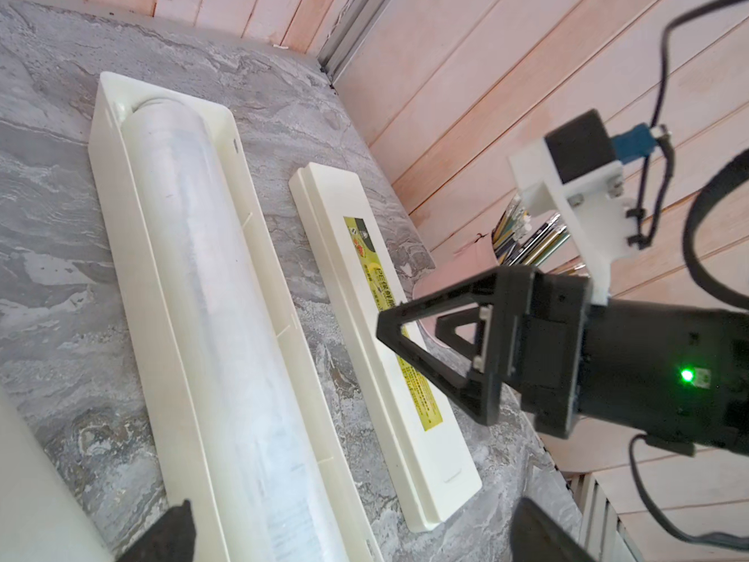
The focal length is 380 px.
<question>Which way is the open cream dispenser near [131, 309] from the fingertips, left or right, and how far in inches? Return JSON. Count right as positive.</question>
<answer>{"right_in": -5.3}</answer>
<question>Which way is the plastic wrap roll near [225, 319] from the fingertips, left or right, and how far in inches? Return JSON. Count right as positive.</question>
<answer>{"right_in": -2.7}</answer>
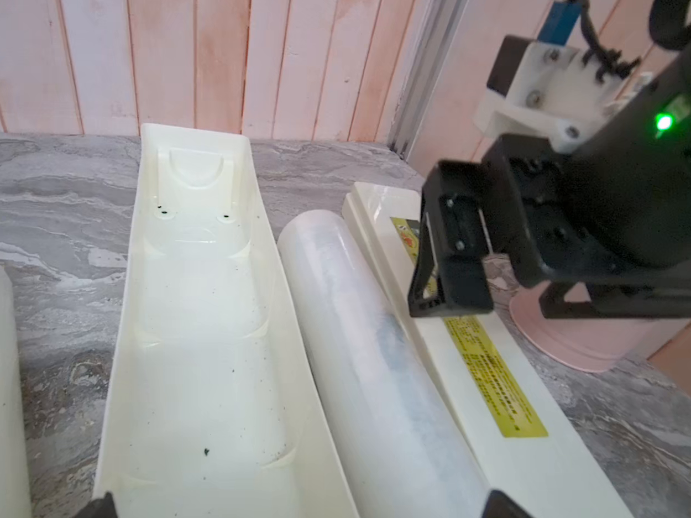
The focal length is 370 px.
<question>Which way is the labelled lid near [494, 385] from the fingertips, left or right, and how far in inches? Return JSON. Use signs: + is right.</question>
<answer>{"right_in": 4.7}</answer>
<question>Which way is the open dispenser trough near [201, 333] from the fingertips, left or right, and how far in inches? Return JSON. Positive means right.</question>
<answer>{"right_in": -2.5}</answer>
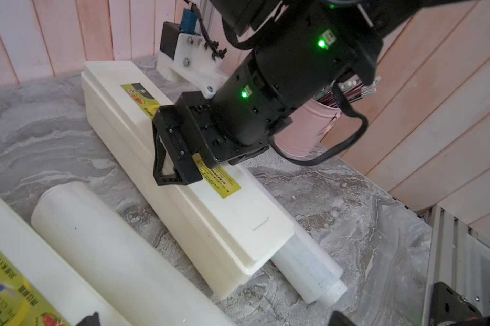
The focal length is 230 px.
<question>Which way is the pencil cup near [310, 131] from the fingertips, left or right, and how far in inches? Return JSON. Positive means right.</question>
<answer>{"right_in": 7.3}</answer>
